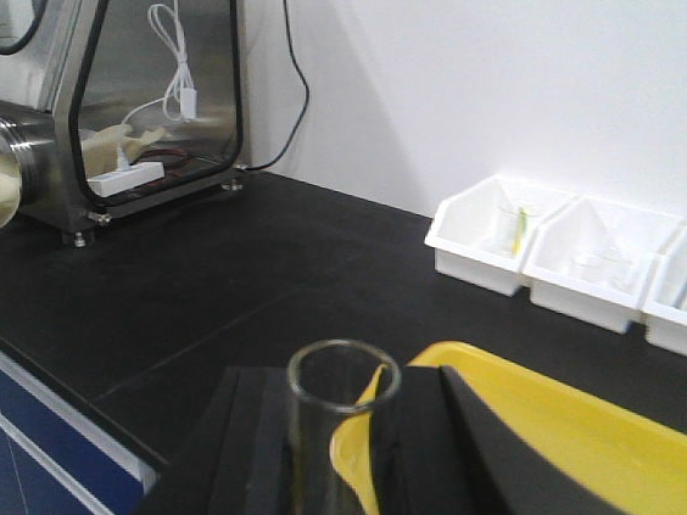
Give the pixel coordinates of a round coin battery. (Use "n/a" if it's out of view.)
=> n/a
